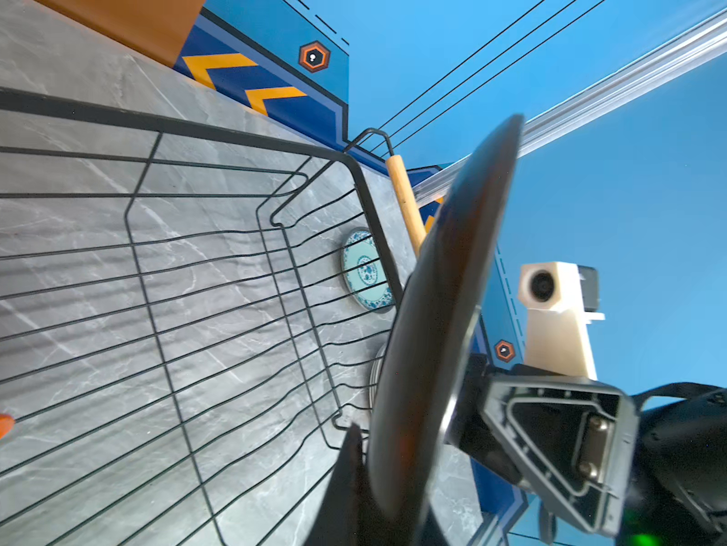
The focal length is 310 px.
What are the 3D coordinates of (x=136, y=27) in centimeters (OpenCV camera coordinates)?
(-26.0, -26.3, 35.6)

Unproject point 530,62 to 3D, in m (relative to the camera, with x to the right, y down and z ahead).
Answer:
(0.278, -0.327, 0.492)

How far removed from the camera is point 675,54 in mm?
493

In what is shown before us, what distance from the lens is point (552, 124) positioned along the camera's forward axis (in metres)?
0.615

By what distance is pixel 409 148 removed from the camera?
66.6 centimetres

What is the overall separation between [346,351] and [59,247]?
0.334 meters

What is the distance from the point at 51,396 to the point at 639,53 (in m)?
0.889

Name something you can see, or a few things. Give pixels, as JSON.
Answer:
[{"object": "dark blue wall band", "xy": [308, 117]}]

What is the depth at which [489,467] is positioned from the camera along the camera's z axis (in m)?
0.199

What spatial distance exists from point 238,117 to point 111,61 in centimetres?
14.0

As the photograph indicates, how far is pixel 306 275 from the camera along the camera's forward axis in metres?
0.452

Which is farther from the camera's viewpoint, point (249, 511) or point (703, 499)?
point (249, 511)

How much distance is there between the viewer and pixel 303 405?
1.295ft

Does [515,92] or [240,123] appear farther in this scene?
[515,92]

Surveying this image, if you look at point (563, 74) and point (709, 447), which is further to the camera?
point (563, 74)

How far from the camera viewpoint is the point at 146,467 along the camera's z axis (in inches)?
10.66

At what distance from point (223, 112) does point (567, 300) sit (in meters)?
0.455

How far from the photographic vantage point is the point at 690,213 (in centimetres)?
49.3
